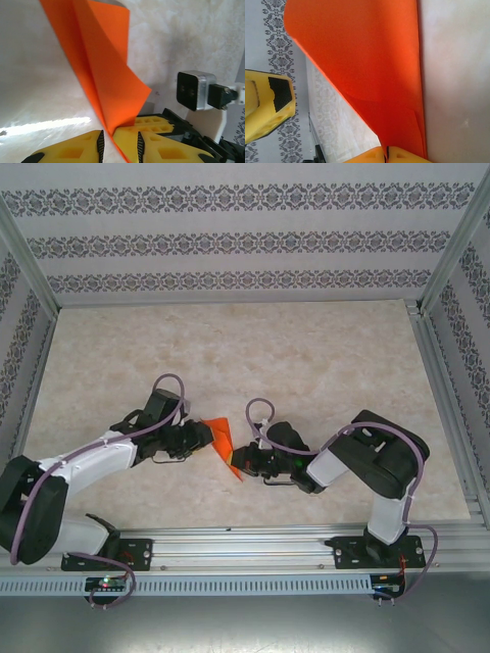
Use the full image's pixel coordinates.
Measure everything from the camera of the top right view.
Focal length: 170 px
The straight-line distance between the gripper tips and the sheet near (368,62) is 2.0 inches.
